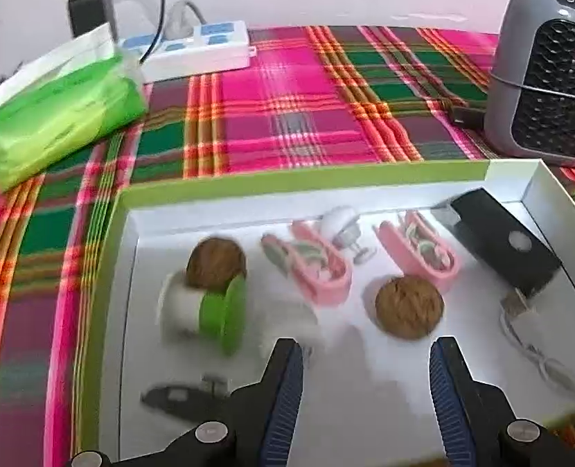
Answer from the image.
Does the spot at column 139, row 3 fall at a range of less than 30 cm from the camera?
Nope.
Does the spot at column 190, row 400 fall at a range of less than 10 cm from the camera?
Nope.
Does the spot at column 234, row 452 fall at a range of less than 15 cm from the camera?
Yep.
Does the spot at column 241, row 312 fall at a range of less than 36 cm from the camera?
Yep.
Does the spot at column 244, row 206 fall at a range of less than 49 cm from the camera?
Yep.
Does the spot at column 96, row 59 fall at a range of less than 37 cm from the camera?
Yep.
